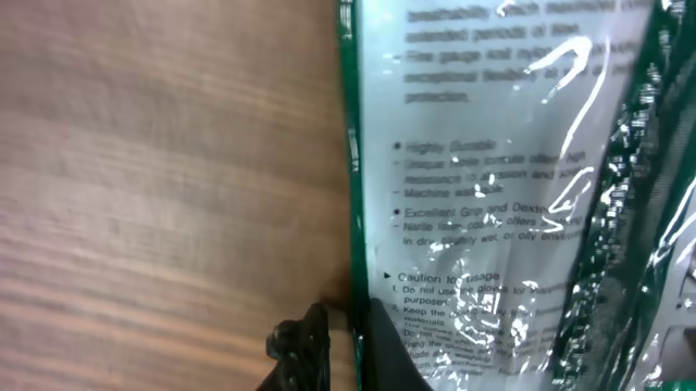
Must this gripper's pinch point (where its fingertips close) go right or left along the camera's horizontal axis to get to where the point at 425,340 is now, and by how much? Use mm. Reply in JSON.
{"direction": "right", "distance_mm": 23}

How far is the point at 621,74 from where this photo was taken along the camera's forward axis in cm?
7.4

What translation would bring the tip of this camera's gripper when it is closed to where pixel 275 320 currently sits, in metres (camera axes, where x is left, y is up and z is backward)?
(0.020, -0.003, -0.007)

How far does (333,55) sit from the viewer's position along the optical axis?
75 mm

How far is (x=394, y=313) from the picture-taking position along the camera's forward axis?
0.314 feet

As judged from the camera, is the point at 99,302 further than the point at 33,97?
Yes

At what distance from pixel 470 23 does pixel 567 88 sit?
0.03 metres

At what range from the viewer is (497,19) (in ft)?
0.23

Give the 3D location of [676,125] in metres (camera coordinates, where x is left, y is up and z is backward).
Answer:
(-0.073, 0.016, -0.077)

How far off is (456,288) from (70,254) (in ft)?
0.33

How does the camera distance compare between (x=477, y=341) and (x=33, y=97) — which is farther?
(x=477, y=341)

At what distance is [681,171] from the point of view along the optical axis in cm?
8.1

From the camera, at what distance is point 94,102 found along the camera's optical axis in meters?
0.08

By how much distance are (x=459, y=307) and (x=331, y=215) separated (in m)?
0.04

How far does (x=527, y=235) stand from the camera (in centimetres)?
8.7

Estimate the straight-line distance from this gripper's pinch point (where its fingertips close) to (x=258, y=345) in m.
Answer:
0.03

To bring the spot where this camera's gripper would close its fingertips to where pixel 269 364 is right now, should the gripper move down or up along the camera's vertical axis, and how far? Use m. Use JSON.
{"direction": "down", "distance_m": 0.019}

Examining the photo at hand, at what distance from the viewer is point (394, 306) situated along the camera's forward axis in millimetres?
95

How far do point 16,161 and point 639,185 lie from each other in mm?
147

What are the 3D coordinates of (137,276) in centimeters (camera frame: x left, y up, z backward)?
(5.7, -2.2, -9.5)

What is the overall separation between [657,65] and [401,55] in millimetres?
54

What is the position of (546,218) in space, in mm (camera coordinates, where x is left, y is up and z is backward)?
(-48, -6, -86)

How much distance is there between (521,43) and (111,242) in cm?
10.8

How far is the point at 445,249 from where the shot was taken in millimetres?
89
